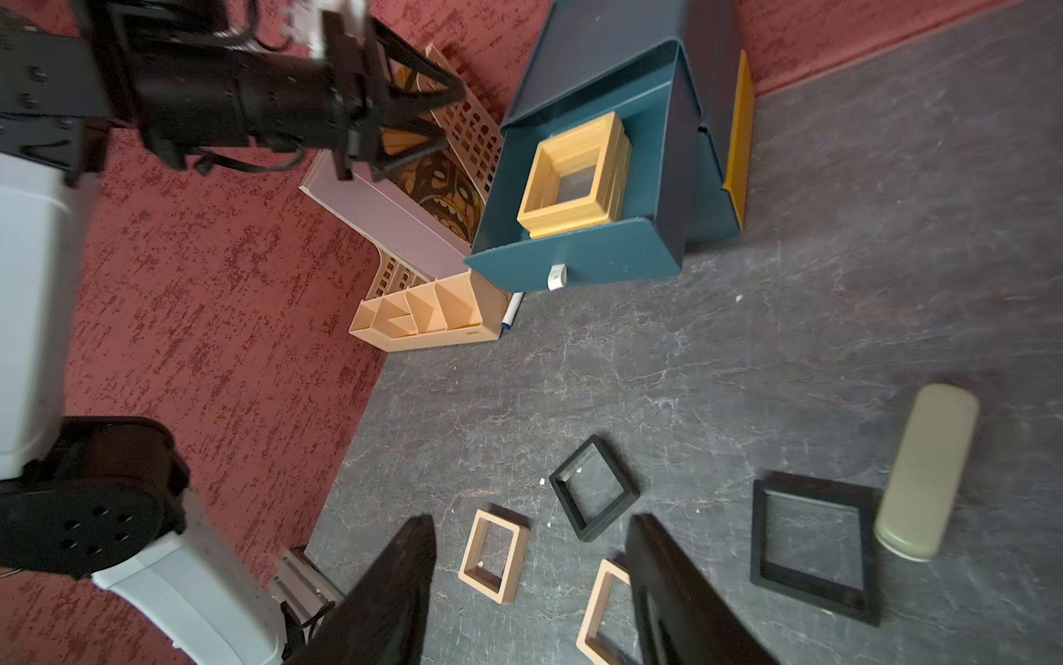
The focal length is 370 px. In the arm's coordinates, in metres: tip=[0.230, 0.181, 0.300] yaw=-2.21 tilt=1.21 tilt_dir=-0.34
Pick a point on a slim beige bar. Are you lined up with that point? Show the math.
Slim beige bar: at (935, 444)
Going straight down, the gripper lands at: (759, 598)
Error right in the picture ≈ 0.130 m
Error up in the picture ≈ 0.069 m
Picture right, in the arm's axes = (cos(yaw), sin(yaw)) = (cos(-2.21), sin(-2.21)) = (-0.597, -0.803)
Picture up, in the arm's axes = (-sin(yaw), cos(yaw)) = (0.803, -0.597)
Move = error right · picture right + error up · picture up = 0.130 · (-0.597, -0.803) + 0.069 · (0.803, -0.597) = (-0.022, -0.146) m
Goal = tip + move = (0.230, 0.181) + (-0.022, -0.146) = (0.208, 0.035) m
Length of the move = √((-0.022)² + (-0.146)²) = 0.148 m
Lined up (within 0.02 m)? 0.148 ≥ 0.02, so no
